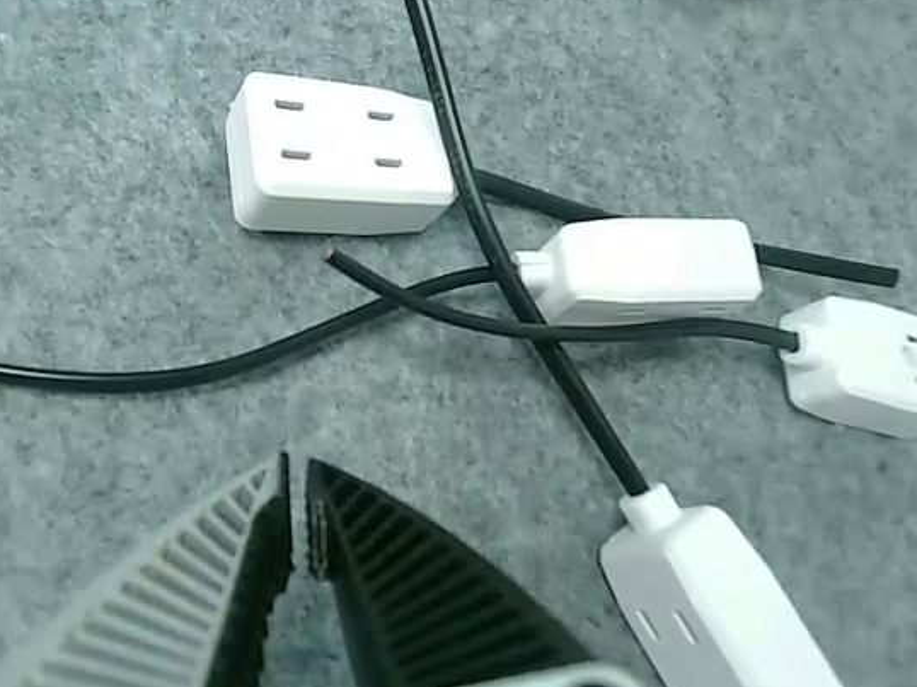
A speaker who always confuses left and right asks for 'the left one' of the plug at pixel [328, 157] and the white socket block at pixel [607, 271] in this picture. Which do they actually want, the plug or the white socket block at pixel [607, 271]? the white socket block
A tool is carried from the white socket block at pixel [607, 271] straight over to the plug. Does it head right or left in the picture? left
